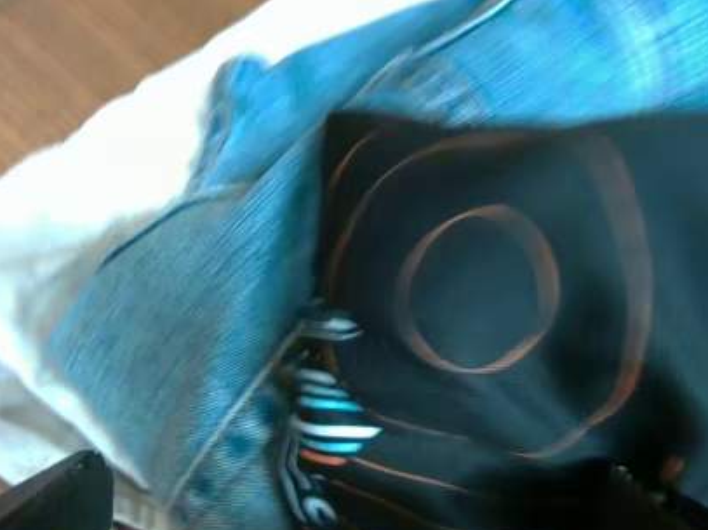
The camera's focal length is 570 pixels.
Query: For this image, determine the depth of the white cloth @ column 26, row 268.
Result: 6.2 inches
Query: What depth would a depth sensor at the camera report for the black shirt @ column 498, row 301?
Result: 3.6 inches
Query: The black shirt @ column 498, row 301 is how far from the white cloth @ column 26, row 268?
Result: 5.2 inches
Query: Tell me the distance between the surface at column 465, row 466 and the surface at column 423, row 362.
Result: 0.8 inches
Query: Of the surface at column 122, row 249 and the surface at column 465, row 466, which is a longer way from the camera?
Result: the surface at column 122, row 249
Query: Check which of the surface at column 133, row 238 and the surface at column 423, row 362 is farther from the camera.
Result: the surface at column 133, row 238
